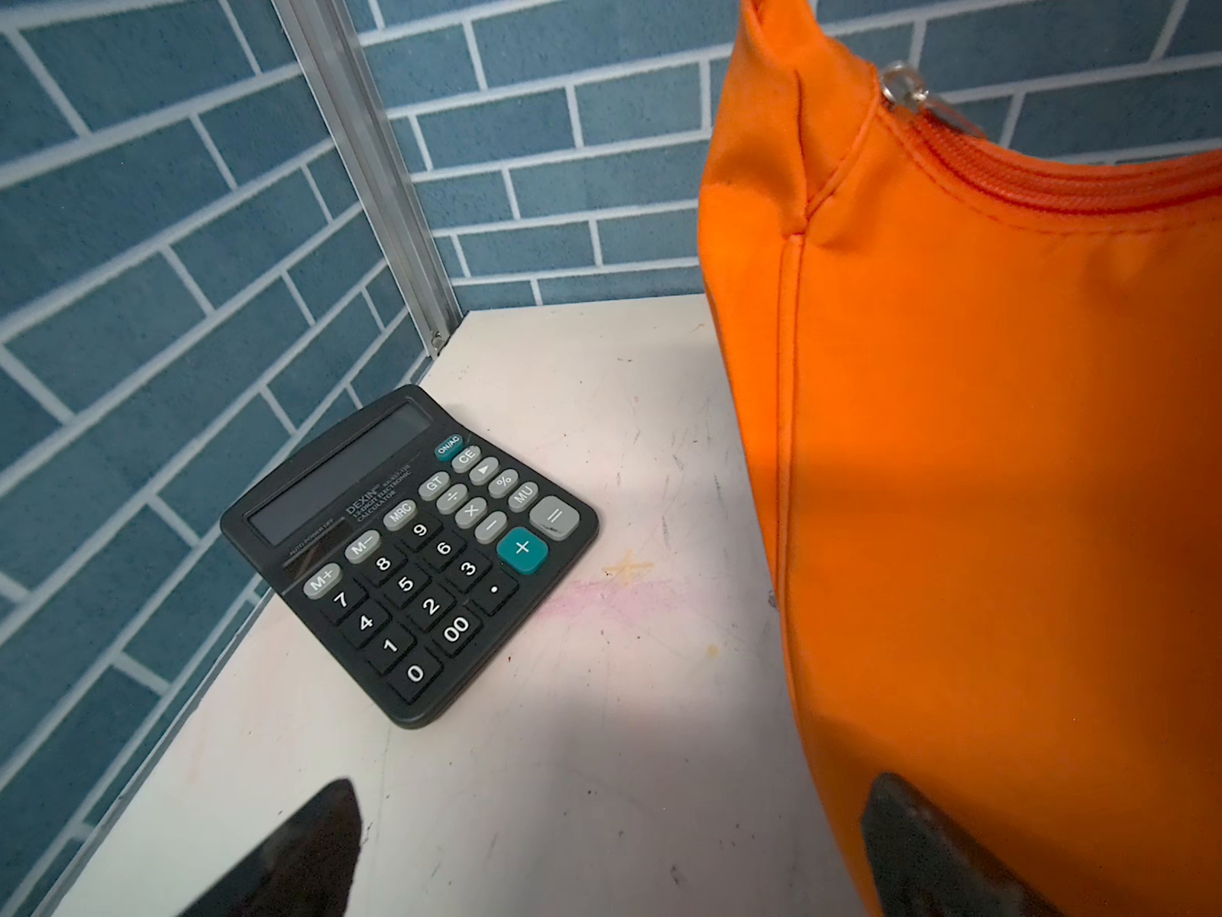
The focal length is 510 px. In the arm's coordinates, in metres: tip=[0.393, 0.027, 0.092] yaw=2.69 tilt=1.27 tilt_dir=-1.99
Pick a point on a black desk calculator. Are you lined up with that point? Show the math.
Black desk calculator: pixel (404, 555)
Spot straight below the gripper: (650, 884)
Error right in the picture: about -0.105 m
Error up in the picture: about 0.117 m
Picture right, in the arm's axes = (cos(yaw), sin(yaw)) = (cos(2.69), sin(2.69)) = (-0.900, 0.436)
Picture up, in the arm's axes = (-sin(yaw), cos(yaw)) = (-0.436, -0.900)
Move = error right * picture right + error up * picture up = -0.105 * (-0.900, 0.436) + 0.117 * (-0.436, -0.900) = (0.043, -0.151) m
New position = tip + move = (0.393, 0.027) + (0.043, -0.151) = (0.436, -0.124) m
Distance to move = sqrt(0.043^2 + (-0.151)^2) = 0.157 m
Lined up (within 0.02 m)? 0.157 >= 0.02, so no
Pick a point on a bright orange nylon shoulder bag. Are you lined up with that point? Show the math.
Bright orange nylon shoulder bag: pixel (1046, 476)
Spot straight below the gripper: (650, 884)
Error right in the picture: about 0.110 m
Error up in the picture: about 0.060 m
Picture right, in the arm's axes = (cos(yaw), sin(yaw)) = (cos(2.69), sin(2.69)) = (-0.900, 0.436)
Picture up, in the arm's axes = (-sin(yaw), cos(yaw)) = (-0.436, -0.900)
Move = error right * picture right + error up * picture up = 0.110 * (-0.900, 0.436) + 0.060 * (-0.436, -0.900) = (-0.125, -0.006) m
New position = tip + move = (0.393, 0.027) + (-0.125, -0.006) = (0.268, 0.021) m
Distance to move = sqrt((-0.125)^2 + (-0.006)^2) = 0.125 m
Lined up (within 0.02 m)? 0.125 >= 0.02, so no
